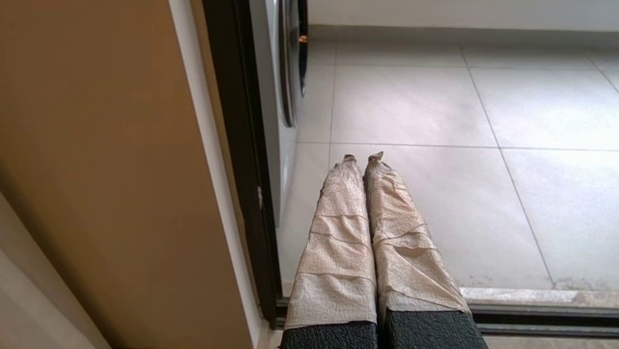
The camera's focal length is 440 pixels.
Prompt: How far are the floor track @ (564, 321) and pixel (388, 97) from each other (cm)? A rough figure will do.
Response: ~105cm.

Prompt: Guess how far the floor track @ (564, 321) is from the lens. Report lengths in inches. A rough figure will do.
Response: ~38in.

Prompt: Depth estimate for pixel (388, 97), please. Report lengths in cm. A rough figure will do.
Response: ~174cm.

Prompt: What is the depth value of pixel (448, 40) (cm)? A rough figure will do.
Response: ~206cm.

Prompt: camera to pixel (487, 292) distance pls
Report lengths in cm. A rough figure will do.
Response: ~107cm.

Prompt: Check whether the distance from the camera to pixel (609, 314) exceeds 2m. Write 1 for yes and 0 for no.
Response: 0

